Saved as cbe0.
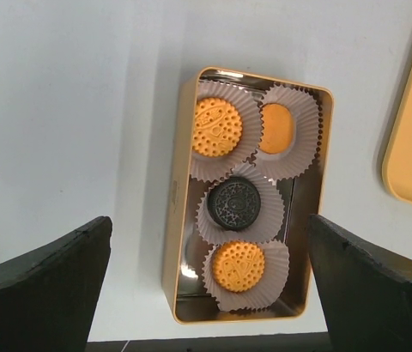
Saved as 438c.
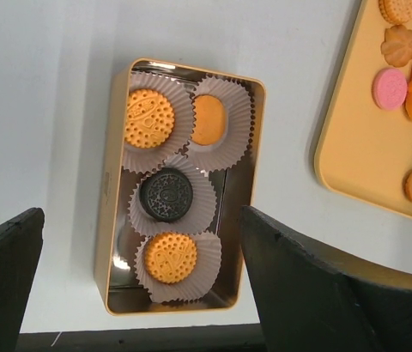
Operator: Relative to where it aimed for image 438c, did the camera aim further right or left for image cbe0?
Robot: Left
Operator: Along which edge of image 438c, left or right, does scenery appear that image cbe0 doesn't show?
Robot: Right
